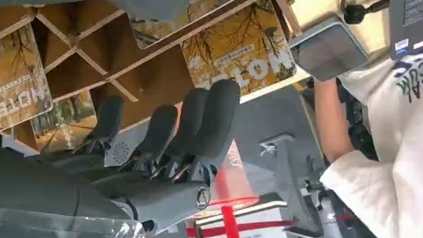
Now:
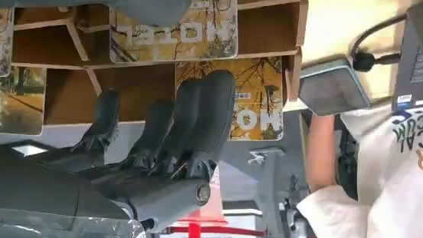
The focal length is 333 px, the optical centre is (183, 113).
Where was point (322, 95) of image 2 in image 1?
[320, 60]
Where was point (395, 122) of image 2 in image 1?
[396, 76]
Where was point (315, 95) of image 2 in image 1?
[313, 61]
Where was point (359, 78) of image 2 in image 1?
[353, 32]
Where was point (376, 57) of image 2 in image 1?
[366, 6]
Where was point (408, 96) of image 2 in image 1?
[405, 41]
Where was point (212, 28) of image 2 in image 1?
out of view
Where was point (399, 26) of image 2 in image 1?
out of view
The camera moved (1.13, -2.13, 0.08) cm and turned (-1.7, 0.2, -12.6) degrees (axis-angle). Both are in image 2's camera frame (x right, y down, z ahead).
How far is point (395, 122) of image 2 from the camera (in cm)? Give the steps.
Same point in image 1: (396, 76)
Lens distortion: small
Corrected for the turn = (396, 76) rotated by (1.7, -0.2, 12.6) degrees = (399, 113)
Parallax in y = 113 - 122 = -9 px, too small to triangulate
Estimated depth ≈ 78.6 cm
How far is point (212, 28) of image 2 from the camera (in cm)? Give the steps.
Same point in image 1: out of view, so can't triangulate
Estimated depth ≈ 14.0 cm
